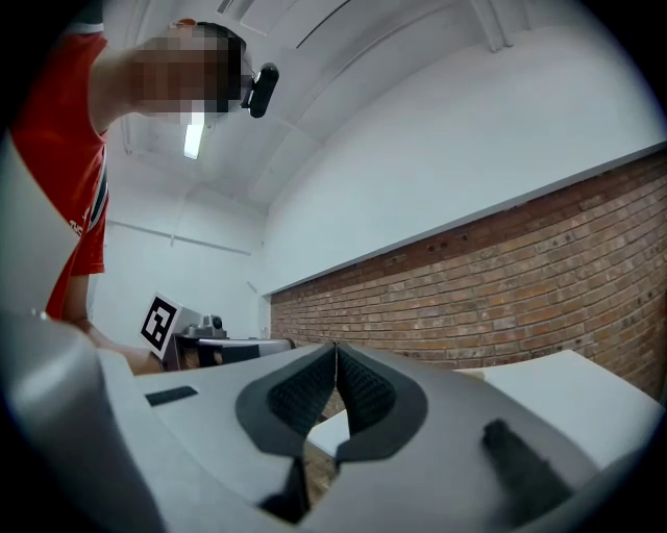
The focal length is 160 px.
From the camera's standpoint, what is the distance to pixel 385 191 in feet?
3.259

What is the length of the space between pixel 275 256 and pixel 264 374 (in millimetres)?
2264

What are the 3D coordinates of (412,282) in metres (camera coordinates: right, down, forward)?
(0.467, 0.094, 0.909)

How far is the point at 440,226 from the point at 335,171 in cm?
122.6

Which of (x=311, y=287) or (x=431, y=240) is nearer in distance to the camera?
(x=431, y=240)

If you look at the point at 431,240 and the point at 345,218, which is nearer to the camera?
the point at 431,240

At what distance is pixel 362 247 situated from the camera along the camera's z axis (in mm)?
1062

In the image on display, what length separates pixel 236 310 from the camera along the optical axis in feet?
7.000

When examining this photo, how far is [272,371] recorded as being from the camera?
0.203ft

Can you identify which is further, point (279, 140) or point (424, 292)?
point (279, 140)

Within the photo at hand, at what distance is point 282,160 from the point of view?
2.038 meters

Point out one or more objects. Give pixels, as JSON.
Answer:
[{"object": "table", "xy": [563, 380]}]

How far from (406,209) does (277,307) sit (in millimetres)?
2065

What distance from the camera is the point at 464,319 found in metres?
0.654

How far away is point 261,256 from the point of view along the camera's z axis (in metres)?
2.656

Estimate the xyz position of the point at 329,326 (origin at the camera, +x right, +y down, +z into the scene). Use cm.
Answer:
(-5.3, 52.7, 135.6)

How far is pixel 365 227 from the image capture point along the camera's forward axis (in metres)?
1.068

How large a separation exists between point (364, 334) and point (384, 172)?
1.193 metres
